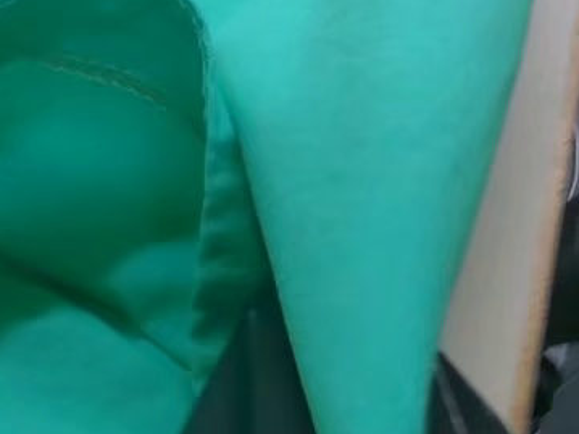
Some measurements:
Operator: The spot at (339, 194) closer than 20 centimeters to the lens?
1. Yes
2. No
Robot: 1.
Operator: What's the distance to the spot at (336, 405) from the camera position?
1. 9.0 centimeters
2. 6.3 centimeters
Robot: 2.
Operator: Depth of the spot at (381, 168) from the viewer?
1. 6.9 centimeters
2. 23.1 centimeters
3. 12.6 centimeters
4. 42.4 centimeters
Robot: 1.
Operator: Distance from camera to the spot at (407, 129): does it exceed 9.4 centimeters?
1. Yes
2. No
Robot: 2.
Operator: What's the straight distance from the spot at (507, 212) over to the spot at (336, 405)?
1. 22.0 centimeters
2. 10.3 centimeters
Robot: 2.
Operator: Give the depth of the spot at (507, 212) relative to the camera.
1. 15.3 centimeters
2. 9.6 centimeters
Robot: 1.
